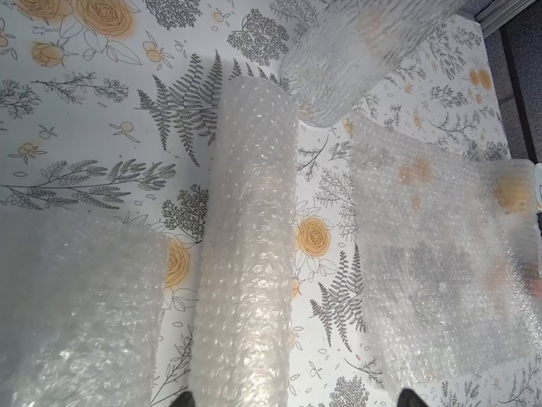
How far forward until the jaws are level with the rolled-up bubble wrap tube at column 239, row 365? 68 millimeters from the fingertips.
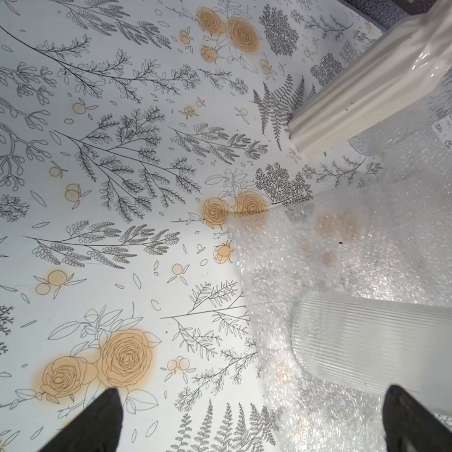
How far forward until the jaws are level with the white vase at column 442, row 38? 179 millimeters from the fingertips.
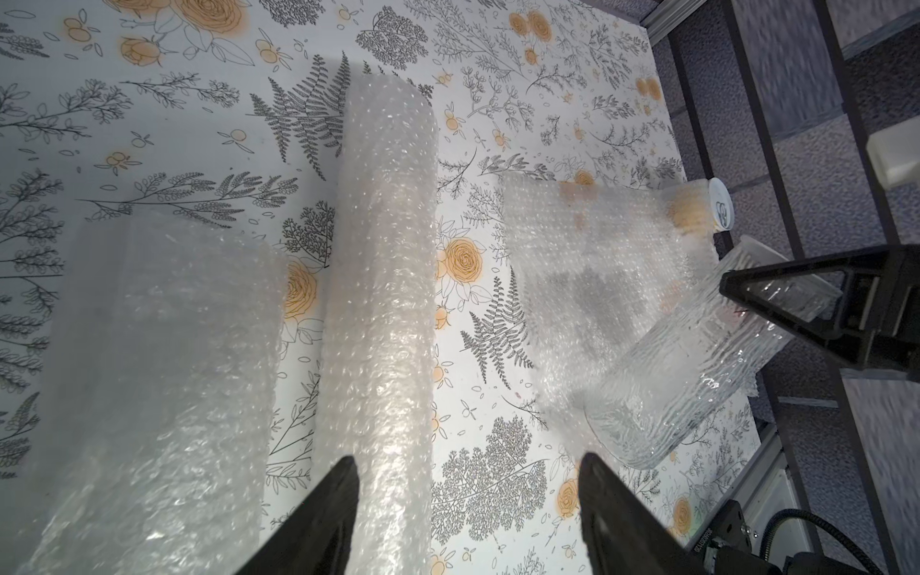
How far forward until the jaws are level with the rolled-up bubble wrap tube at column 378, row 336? 92 millimeters from the fingertips.
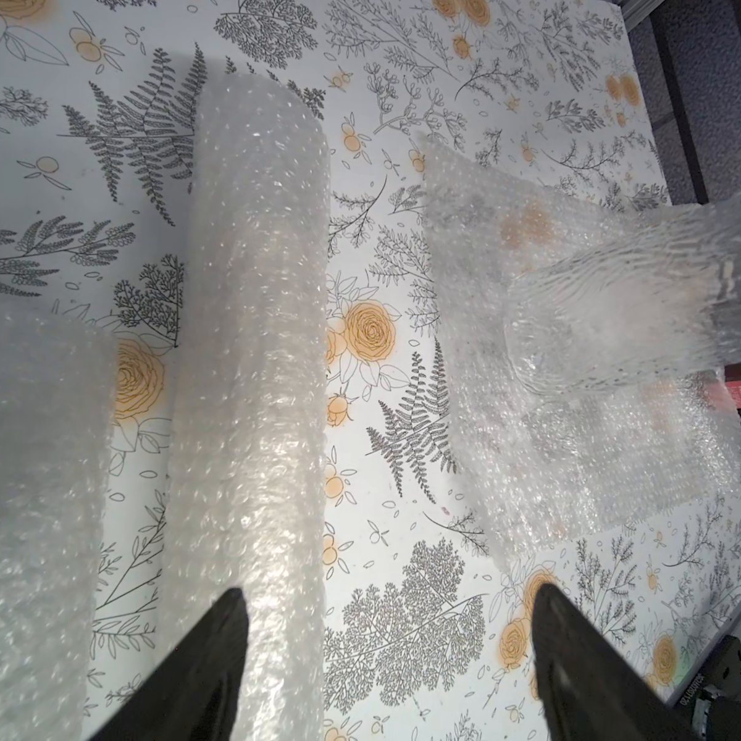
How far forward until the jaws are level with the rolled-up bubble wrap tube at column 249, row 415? 86 millimeters from the fingertips.
